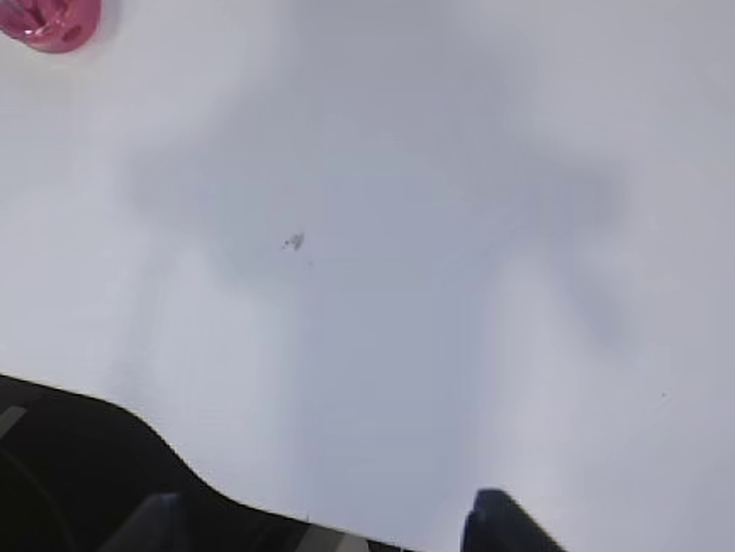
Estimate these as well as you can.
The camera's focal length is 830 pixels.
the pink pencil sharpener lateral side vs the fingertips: left
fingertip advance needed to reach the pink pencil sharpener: 8 inches
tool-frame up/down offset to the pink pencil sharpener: 2 inches up
